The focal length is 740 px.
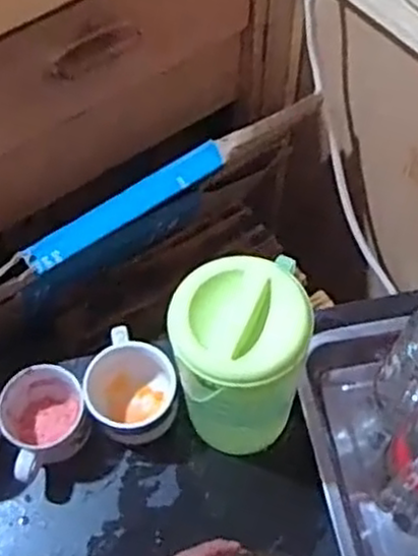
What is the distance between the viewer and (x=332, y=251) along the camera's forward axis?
107.6cm

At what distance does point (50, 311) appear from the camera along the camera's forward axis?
89.8 centimetres

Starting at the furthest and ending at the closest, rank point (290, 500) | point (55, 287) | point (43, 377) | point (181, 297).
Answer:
point (290, 500), point (55, 287), point (43, 377), point (181, 297)

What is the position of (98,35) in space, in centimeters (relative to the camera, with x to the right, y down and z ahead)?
(-11.3, -24.4, 77.0)

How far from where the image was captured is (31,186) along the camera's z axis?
90.5 centimetres

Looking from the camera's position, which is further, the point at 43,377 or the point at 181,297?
the point at 43,377

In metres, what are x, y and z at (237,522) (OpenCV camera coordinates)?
(0.036, 0.308, 0.913)

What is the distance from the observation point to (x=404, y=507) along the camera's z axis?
0.69m

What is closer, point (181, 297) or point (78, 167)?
point (181, 297)

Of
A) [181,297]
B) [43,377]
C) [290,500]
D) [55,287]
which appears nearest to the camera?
[181,297]

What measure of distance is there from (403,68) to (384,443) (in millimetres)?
404

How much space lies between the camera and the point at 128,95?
87.7 centimetres

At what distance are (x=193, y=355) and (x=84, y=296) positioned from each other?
0.38 metres

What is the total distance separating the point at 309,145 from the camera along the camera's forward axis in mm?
1055

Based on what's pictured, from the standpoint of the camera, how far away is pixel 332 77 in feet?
2.94

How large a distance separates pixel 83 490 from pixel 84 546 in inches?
2.07

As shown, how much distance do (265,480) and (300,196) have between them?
1.337 feet

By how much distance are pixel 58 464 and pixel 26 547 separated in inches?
3.28

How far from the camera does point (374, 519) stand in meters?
0.69

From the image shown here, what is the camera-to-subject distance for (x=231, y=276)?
584 millimetres

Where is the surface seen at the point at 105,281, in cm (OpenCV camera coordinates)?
(-13.0, 0.5, 92.8)

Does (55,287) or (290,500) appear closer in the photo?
(55,287)

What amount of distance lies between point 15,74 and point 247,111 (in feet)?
1.20
